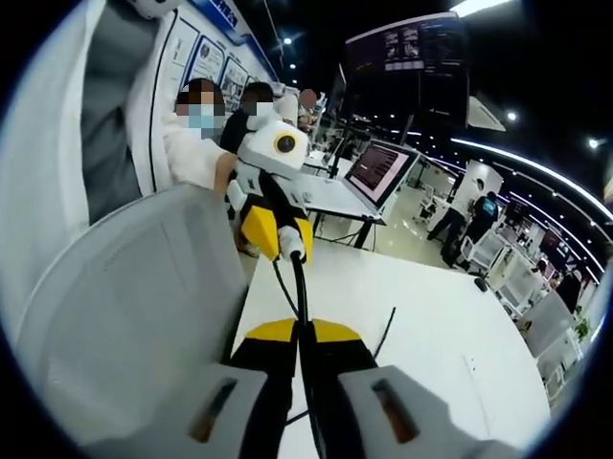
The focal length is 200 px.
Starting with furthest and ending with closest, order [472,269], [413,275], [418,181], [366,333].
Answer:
1. [418,181]
2. [472,269]
3. [413,275]
4. [366,333]

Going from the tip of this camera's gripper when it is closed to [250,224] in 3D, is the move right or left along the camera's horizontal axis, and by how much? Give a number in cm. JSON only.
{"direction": "left", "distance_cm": 5.5}

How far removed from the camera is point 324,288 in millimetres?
483

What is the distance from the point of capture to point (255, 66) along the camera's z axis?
91.77 inches

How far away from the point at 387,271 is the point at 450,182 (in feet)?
16.125

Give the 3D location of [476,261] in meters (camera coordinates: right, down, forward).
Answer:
(2.214, 0.414, 1.921)

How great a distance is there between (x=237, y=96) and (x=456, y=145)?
5231mm

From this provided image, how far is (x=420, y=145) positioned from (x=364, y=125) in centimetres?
176.8

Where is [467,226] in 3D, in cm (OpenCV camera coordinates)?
(255.4, -6.0, 245.6)

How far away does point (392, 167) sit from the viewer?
60.9 centimetres

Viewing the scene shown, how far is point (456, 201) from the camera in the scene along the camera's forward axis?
2.717 meters

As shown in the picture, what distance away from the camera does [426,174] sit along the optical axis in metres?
4.542

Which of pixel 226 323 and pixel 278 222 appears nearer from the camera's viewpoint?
pixel 278 222

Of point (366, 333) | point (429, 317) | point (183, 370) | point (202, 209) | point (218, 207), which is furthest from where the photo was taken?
point (429, 317)

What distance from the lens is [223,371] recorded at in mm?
53

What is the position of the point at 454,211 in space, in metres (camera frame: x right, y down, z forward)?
(2.484, -0.306, 2.731)

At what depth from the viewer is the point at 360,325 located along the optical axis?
15.83 inches

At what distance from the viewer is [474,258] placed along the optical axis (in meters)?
1.928

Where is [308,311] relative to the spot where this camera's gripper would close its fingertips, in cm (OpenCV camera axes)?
(0.0, 11.2, 28.0)

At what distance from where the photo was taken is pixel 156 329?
0.177 meters

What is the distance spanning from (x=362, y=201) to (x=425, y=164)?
5.163 meters

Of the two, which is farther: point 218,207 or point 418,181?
point 418,181

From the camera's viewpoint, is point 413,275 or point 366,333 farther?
point 413,275

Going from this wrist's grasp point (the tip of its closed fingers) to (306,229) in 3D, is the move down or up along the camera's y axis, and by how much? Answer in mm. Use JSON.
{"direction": "up", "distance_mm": 62}

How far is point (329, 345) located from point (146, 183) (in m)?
0.311

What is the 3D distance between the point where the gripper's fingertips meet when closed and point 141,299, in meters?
0.202

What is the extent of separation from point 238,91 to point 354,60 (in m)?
2.419
